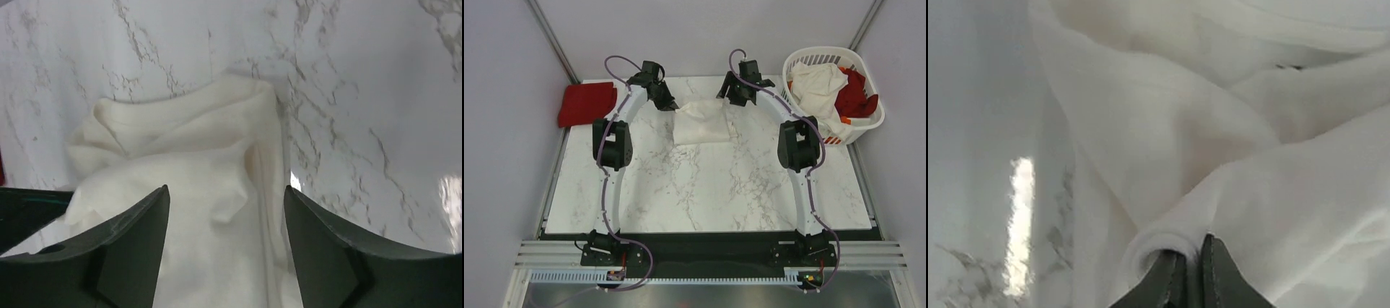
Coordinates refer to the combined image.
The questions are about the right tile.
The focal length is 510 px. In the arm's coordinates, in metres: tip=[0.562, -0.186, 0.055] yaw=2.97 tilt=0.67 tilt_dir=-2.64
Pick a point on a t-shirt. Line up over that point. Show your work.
T-shirt: at (1295, 128)
Going straight down, the gripper lands at: (1142, 198)
Offset right in the picture ≈ 0.078 m
Offset up in the picture ≈ 0.004 m
Picture right, in the arm's axes = (cos(yaw), sin(yaw)) = (cos(2.97), sin(2.97)) = (-0.985, 0.171)
Picture up, in the arm's axes = (-sin(yaw), cos(yaw)) = (-0.171, -0.985)
Move = offset right × picture right + offset up × picture up = 0.078 × (-0.985, 0.171) + 0.004 × (-0.171, -0.985) = (-0.078, 0.009) m
Goal = tip + move = (0.562, -0.186) + (-0.078, 0.009) = (0.484, -0.177) m
Distance to move = √((-0.078)² + 0.009²) = 0.079 m
Lined up before moving (within 0.02 m)? 0.079 ≥ 0.02, so no
